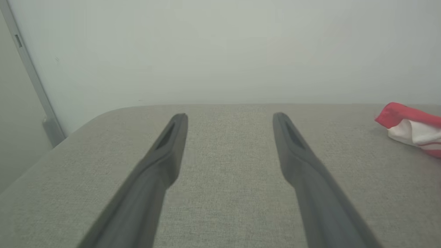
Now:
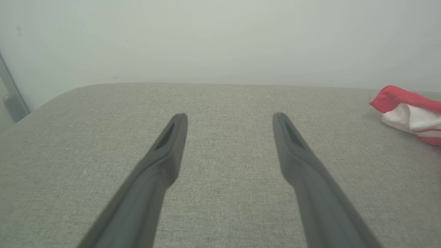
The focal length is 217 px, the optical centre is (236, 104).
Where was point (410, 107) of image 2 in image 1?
[411, 123]
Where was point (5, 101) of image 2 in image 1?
[43, 124]
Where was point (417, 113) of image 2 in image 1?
[419, 128]
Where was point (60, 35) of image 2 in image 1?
[93, 64]
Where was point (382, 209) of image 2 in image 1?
[384, 217]
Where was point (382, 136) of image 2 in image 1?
[387, 150]
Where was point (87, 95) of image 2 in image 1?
[119, 117]
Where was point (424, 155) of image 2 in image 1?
[427, 168]
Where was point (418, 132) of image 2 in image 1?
[421, 146]
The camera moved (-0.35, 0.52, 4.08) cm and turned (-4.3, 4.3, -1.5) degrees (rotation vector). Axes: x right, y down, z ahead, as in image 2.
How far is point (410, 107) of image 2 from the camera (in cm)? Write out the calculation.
In image 1: (411, 123)
Lens distortion: too large to triangulate
Estimated depth ~ 28.0 cm
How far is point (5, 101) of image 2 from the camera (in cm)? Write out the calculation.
In image 1: (43, 124)
Lens distortion: too large to triangulate
Estimated depth ~ 63.4 cm
